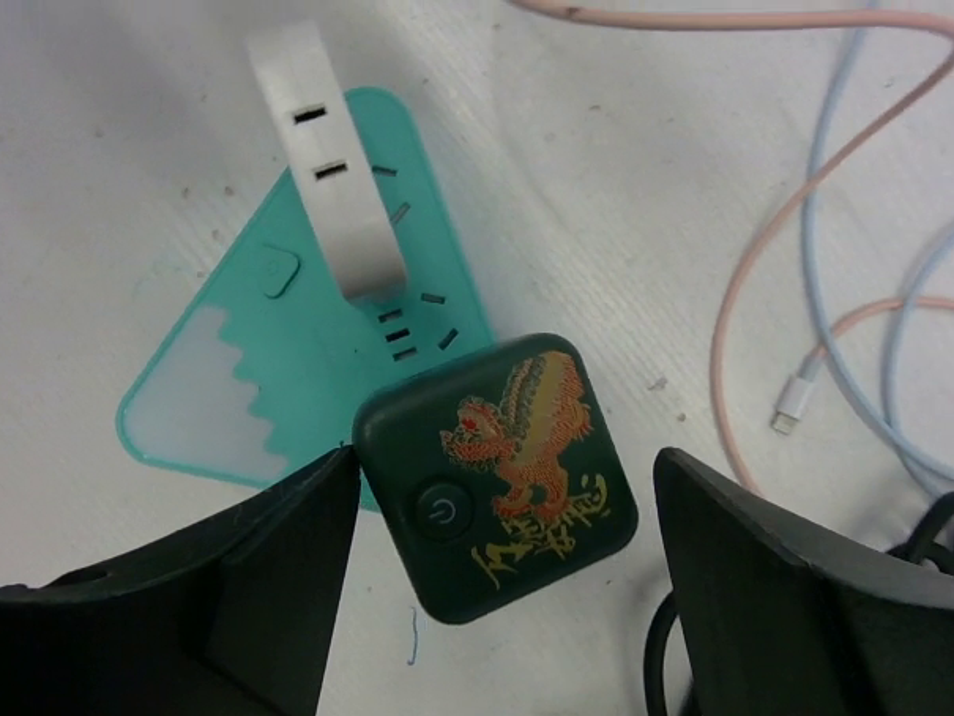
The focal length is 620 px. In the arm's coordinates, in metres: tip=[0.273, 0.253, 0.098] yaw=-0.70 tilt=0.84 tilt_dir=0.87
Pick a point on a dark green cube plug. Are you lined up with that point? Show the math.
Dark green cube plug: pixel (491, 461)
Going straight down, the gripper lands at: (506, 462)
Error right in the image ≈ -0.003 m
Error up in the image ≈ 0.002 m
Image right, in the arm's axes = (cos(yaw), sin(yaw)) = (cos(-0.70), sin(-0.70)) = (0.765, -0.644)
Image up, in the arm's axes = (-sin(yaw), cos(yaw)) = (0.644, 0.765)
Move = error right × image right + error up × image up = -0.003 × (0.765, -0.644) + 0.002 × (0.644, 0.765) = (-0.001, 0.003) m
Target = tip + move = (0.273, 0.253) + (-0.001, 0.003) = (0.272, 0.256) m
Length of the move = √((-0.001)² + 0.003²) = 0.003 m
Lined up (within 0.02 m)? 0.003 < 0.02, so yes
